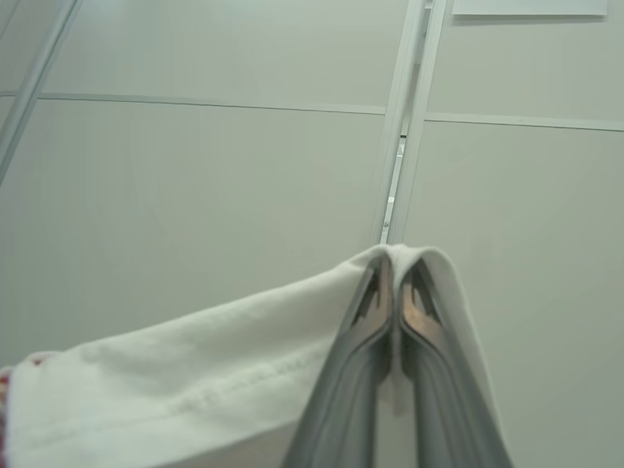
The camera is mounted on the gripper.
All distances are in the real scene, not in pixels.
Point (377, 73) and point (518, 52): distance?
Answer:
approx 28.5 centimeters
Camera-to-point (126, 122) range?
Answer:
Maybe 96.7 centimeters.
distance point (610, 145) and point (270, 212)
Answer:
64.1 centimeters
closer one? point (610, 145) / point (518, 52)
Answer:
It's point (610, 145).
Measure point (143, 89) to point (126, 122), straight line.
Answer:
Straight line: 8.8 centimeters.
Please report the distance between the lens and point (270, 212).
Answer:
The depth is 79.4 centimeters.
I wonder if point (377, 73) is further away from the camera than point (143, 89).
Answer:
no
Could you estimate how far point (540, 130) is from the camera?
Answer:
Approximately 66.0 centimeters.
